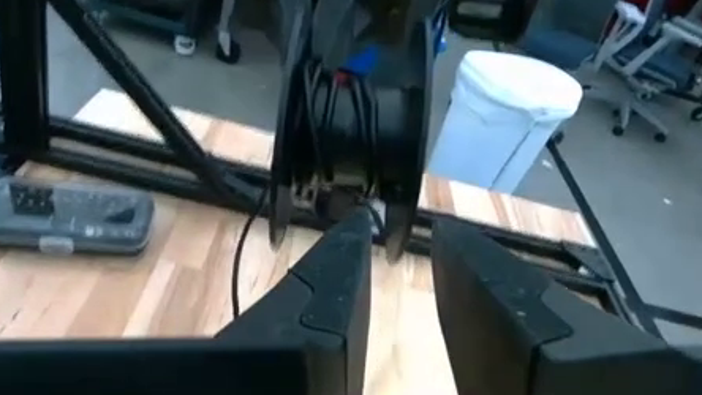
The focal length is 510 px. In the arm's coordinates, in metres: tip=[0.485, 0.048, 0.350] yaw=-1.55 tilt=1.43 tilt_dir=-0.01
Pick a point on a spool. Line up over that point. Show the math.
Spool: at (356, 128)
Where the gripper would land: below the picture
Gap right in the picture ≈ -0.010 m
Gap up in the picture ≈ 0.050 m
Picture right, in the arm's axes = (cos(yaw), sin(yaw)) = (cos(-1.55), sin(-1.55)) = (0.021, -1.000)
Picture up, in the arm's axes = (-sin(yaw), cos(yaw)) = (1.000, 0.021)
Move = gap right * picture right + gap up * picture up = -0.010 * (0.021, -1.000) + 0.050 * (1.000, 0.021) = (0.050, 0.011) m
New position = tip + move = (0.485, 0.048) + (0.050, 0.011) = (0.535, 0.059) m
Length of the move = sqrt(0.050^2 + 0.011^2) = 0.051 m
Lined up before the move (within 0.02 m)? 0.051 >= 0.02, so no
